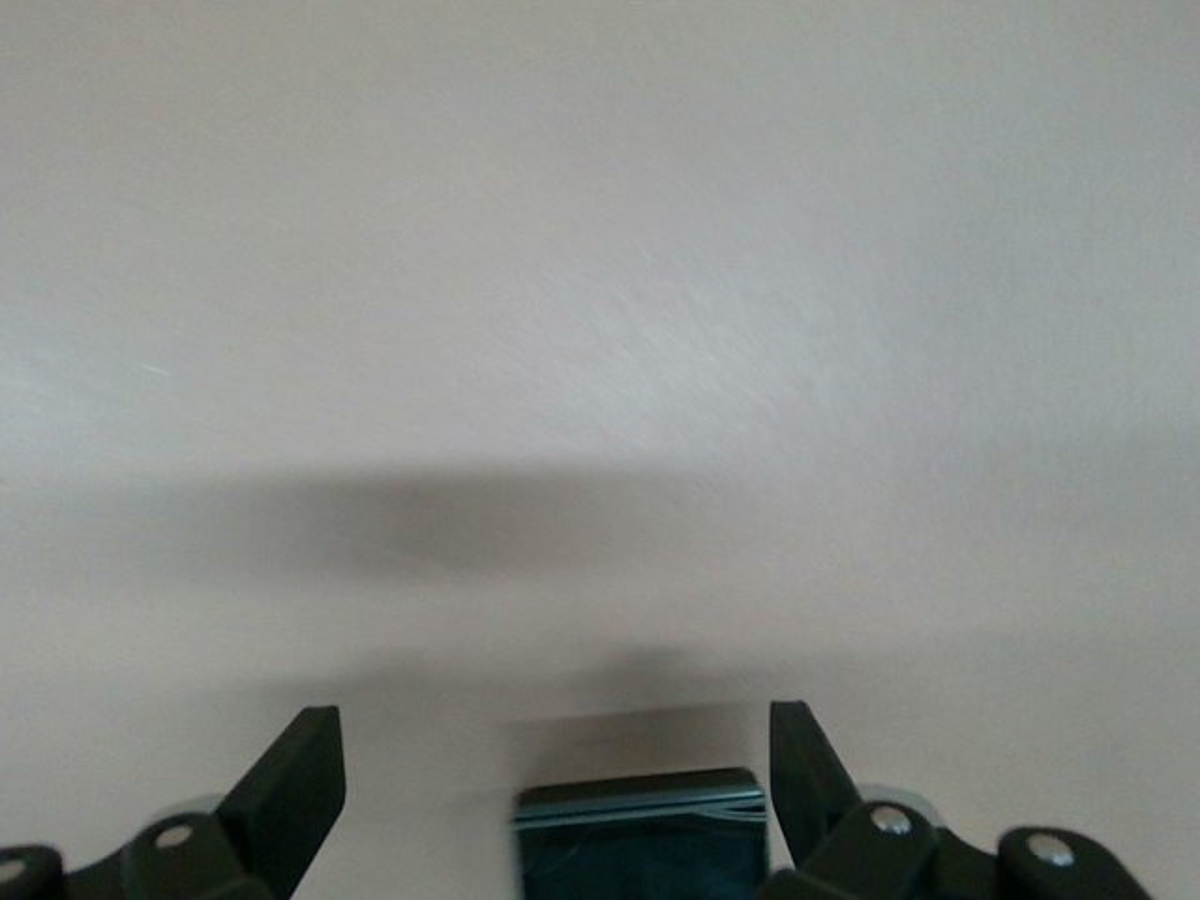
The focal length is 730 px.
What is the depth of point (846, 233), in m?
0.20
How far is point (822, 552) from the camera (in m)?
0.20
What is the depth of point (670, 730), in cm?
20.2
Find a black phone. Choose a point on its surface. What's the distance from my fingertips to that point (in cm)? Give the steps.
Where the fingertips would meet: at (556, 717), depth ≈ 16.4 cm
Black phone: at (642, 837), depth ≈ 18.8 cm
Forward = object depth - fingertip depth = 18.8 - 16.4 = 2.4 cm
Right of the fingertips ≈ 2.1 cm
Down from the fingertips ≈ 4.0 cm
Total distance = sqrt(forward^2 + right^2 + down^2) = sqrt(2.4^2 + 2.1^2 + 4.0^2) = 5.1 cm
